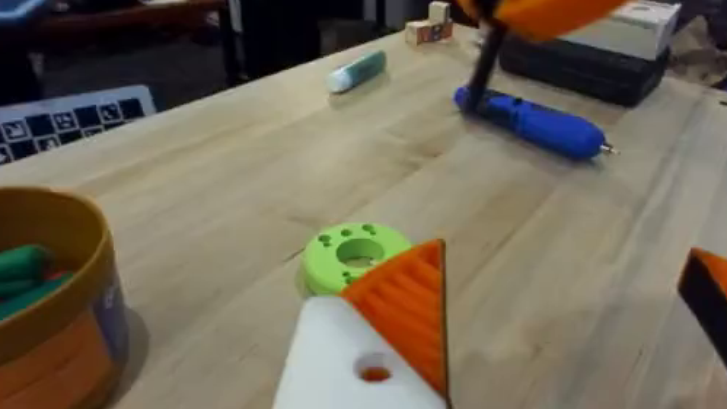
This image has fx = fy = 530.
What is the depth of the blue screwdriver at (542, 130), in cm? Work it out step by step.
Actual size ≈ 4.6 cm
Edge pixels: (537, 145), (550, 108)
Size in pixels = √((550 − 537)² + (145 − 108)²) = 39 px
Depth = focal length × actual size ÷ size in pixels = 530 × 4.6 ÷ 39 = 62.5 cm
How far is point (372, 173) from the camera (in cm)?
56.2
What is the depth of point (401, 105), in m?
0.716
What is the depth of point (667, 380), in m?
0.370
